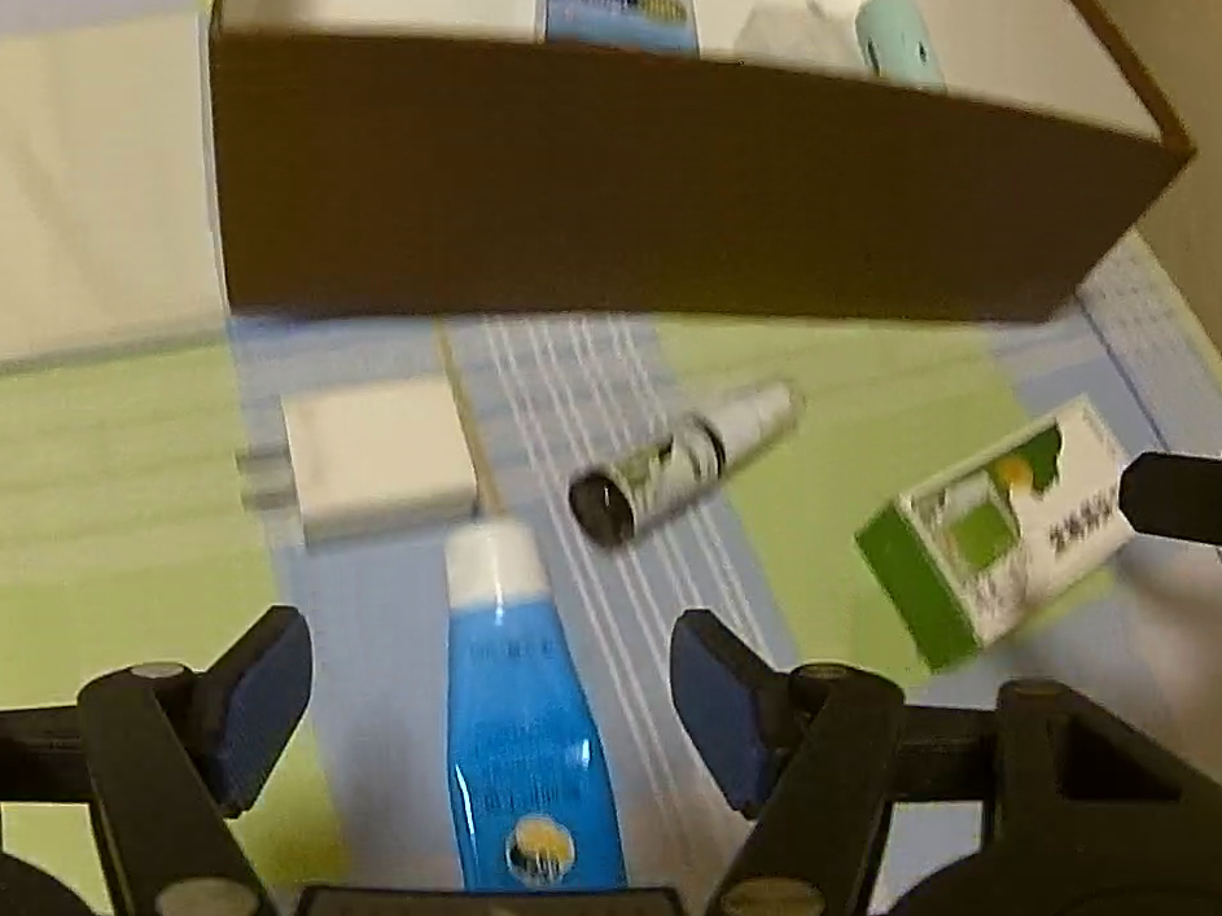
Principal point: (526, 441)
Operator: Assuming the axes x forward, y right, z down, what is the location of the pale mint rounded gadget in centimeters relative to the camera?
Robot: (36.4, 17.2, -14.8)
